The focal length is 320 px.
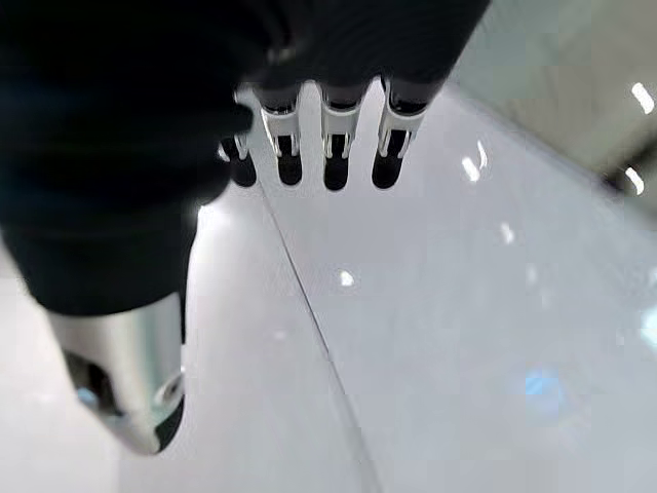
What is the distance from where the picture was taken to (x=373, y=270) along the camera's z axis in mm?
789

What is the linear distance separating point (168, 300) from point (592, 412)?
664 mm

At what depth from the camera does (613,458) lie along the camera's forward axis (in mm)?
456

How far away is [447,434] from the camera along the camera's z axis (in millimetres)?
601

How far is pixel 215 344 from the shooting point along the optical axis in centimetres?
80.6

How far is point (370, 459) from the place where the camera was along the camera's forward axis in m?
0.67

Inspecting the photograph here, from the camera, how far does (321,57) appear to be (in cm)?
7.2

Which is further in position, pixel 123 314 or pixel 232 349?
pixel 232 349

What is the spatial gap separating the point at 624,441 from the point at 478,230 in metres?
0.42

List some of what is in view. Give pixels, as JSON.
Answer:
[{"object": "wall", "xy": [462, 339]}]

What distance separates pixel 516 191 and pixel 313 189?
0.46 meters

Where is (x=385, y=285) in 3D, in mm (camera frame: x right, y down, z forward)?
(175, 57, 770)

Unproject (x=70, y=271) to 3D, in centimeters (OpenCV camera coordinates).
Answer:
(-4.1, 0.2, 5.5)

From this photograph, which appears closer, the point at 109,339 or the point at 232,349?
the point at 109,339

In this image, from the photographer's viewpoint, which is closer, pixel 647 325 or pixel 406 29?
pixel 406 29

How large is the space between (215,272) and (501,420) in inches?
27.25

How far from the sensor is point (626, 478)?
0.44 metres

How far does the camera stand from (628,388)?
47.5 centimetres
